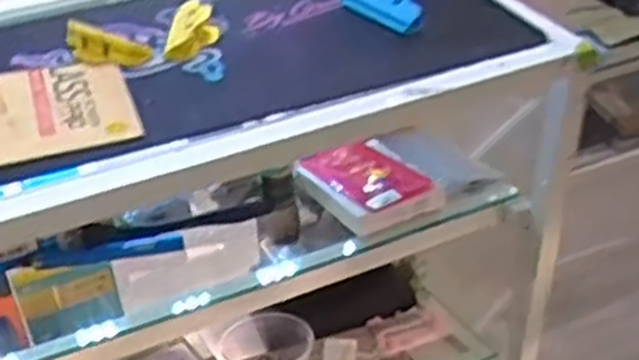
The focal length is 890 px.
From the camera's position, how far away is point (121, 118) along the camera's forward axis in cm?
76.2

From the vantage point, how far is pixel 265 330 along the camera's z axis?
1142 mm

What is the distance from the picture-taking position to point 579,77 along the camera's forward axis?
86.7 cm

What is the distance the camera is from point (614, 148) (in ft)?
6.601

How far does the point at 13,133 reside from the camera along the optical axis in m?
0.752

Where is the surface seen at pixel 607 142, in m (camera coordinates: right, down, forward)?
(0.642, -0.082, 2.010)

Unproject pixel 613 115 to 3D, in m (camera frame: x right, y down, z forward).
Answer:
(0.692, -0.151, 2.125)

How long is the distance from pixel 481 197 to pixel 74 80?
48.0cm

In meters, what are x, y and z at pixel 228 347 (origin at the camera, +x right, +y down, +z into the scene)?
(-0.121, 0.224, 1.172)

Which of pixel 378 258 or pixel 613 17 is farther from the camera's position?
pixel 613 17

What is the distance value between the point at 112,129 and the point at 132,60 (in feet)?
0.434

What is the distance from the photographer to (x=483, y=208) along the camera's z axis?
102.3 centimetres

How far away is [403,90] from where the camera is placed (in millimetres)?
812

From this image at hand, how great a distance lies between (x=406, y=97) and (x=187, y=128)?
0.657ft

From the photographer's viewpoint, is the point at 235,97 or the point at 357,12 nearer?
the point at 235,97

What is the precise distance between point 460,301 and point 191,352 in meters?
0.383

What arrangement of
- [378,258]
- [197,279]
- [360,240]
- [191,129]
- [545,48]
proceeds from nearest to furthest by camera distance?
1. [191,129]
2. [545,48]
3. [360,240]
4. [378,258]
5. [197,279]

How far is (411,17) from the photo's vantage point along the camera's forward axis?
0.873 metres

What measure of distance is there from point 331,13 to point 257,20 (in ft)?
0.262

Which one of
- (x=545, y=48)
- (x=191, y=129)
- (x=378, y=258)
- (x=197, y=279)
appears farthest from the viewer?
(x=197, y=279)

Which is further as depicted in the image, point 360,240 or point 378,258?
point 378,258

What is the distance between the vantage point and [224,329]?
3.826 ft

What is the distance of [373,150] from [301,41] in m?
0.210
